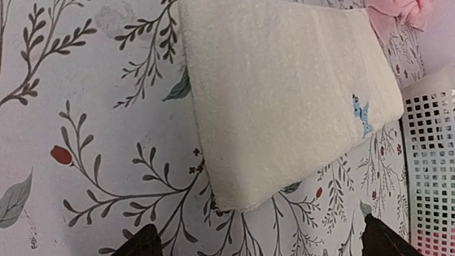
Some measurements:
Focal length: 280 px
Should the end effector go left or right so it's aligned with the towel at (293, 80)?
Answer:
right
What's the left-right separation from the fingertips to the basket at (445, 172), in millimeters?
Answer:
right by 233 mm
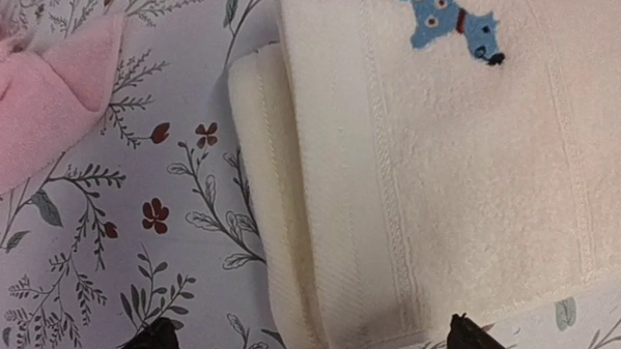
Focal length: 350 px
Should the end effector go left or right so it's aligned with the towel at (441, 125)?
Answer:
right
